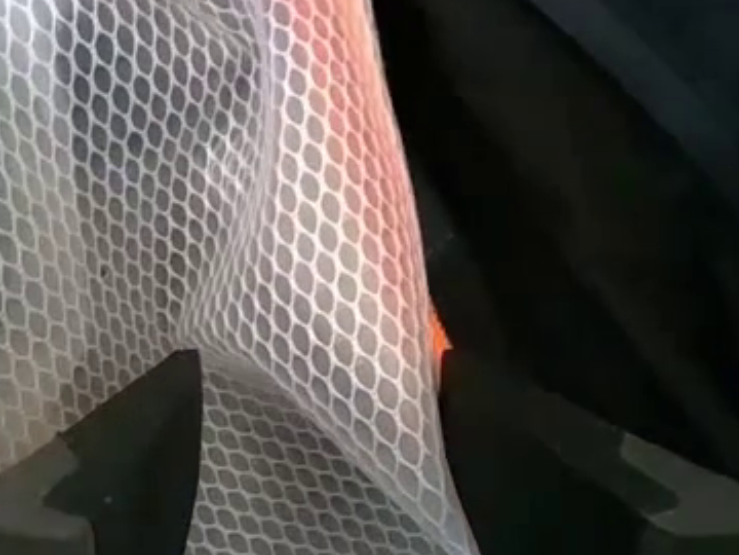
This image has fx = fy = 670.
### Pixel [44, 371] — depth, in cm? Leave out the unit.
10.7

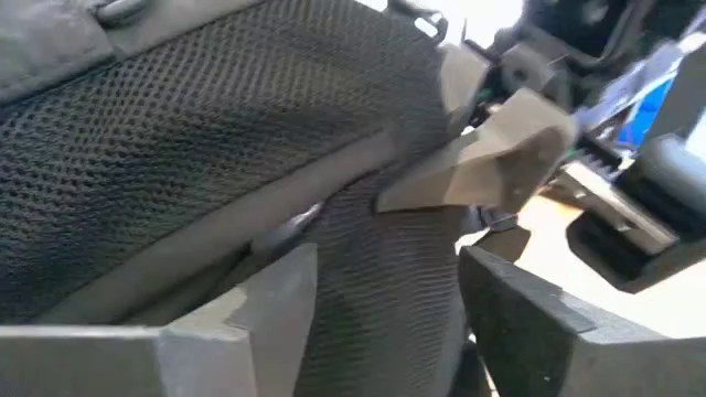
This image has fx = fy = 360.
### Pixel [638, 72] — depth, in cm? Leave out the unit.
15.6

